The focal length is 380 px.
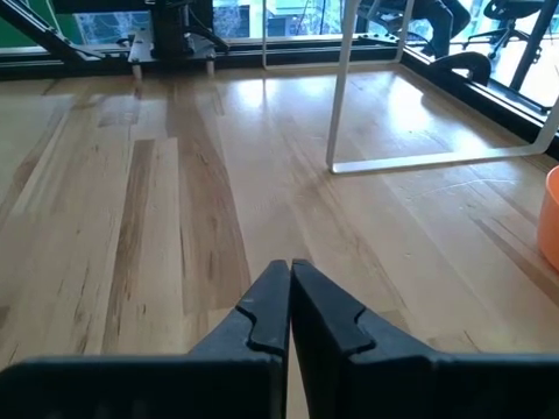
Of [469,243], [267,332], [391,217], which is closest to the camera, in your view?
[267,332]

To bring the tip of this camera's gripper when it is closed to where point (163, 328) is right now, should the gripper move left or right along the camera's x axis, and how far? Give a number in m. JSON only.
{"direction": "left", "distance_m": 0.070}

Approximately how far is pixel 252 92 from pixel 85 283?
0.352 metres

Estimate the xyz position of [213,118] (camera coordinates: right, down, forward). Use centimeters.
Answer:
(-7.7, -10.6, 44.5)

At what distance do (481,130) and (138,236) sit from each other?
0.379 m

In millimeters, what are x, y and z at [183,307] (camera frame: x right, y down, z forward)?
(-57, 59, 226)

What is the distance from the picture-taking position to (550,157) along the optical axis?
390mm

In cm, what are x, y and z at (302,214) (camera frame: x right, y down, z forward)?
(1.7, 0.4, 30.3)

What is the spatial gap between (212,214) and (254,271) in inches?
2.72

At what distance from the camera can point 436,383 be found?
0.124 ft

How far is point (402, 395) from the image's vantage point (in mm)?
44

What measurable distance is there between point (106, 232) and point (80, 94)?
11.92 inches

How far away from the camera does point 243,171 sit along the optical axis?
0.353 meters

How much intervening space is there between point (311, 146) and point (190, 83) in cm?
23.9

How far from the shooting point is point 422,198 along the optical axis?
32.7cm

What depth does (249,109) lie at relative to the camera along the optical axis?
46.7 centimetres

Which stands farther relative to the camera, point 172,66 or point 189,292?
point 172,66

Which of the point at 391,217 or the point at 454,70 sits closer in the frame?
the point at 391,217

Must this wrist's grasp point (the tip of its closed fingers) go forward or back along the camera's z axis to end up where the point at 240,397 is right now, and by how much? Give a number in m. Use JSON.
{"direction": "back", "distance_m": 0.073}

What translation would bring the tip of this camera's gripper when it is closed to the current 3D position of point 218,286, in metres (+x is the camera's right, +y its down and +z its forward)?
(-0.043, 0.030, 0.131)

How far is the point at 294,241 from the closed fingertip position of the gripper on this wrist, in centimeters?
16.9

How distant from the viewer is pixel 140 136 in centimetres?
40.1

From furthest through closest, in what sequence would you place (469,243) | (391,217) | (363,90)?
(363,90), (391,217), (469,243)

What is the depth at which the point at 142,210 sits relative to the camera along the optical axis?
0.987 ft

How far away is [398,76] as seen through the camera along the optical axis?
0.583 meters

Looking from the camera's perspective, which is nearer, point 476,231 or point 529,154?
point 476,231

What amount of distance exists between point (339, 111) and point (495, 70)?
17.12 inches
